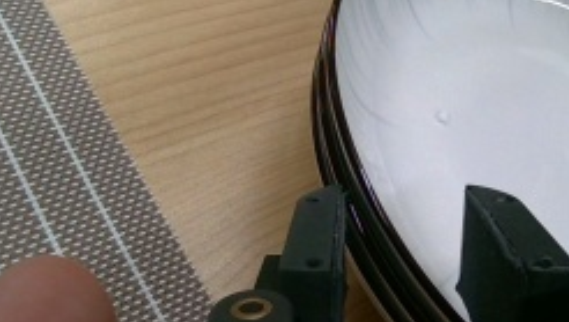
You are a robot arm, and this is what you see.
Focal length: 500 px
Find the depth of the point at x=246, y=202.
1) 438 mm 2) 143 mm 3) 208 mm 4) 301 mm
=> 2) 143 mm
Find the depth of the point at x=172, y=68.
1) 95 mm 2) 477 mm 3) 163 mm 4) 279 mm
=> 3) 163 mm
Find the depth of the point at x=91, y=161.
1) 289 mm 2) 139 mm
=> 2) 139 mm
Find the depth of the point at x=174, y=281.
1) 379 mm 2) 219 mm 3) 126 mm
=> 3) 126 mm
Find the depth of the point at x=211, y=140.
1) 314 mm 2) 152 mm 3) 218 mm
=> 2) 152 mm
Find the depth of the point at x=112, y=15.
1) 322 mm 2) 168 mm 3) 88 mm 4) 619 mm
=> 2) 168 mm
